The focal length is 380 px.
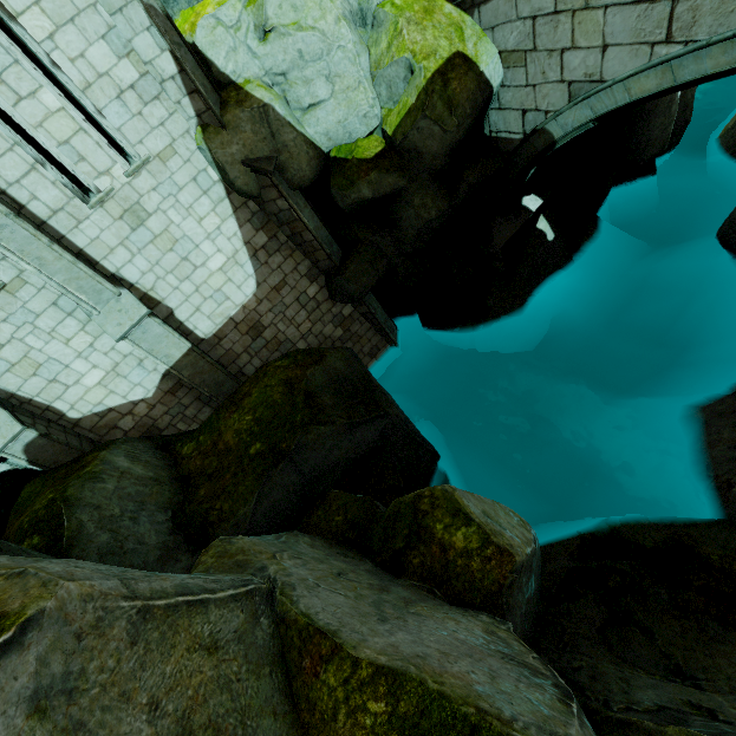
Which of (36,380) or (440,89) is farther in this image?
(36,380)

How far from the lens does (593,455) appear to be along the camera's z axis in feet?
34.7

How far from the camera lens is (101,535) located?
587 centimetres

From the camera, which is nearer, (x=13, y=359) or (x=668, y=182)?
(x=13, y=359)

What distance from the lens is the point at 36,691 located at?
2.38 m

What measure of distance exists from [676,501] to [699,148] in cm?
1563

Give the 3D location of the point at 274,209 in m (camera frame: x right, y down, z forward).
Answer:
(-2.18, -3.70, 8.82)

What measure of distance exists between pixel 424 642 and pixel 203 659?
1885mm

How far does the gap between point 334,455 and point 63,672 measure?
5677mm

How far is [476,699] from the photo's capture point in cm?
272

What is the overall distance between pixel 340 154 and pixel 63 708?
917cm

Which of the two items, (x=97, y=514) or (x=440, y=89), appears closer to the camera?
(x=97, y=514)

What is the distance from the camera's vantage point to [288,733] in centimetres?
305

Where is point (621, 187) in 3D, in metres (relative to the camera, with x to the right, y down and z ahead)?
(8.67, -6.16, 12.93)

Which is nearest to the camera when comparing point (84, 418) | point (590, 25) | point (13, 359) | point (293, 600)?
point (293, 600)

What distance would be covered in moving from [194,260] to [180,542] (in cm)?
582

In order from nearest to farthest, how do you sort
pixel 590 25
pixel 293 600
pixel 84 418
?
pixel 293 600 → pixel 590 25 → pixel 84 418

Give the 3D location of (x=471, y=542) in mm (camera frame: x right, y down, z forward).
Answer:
(1387, 2335, 5052)

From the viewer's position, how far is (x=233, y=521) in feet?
22.8

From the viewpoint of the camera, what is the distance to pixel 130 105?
6.68 metres

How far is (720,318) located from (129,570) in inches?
550

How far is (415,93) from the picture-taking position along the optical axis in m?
6.84

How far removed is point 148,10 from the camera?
599cm
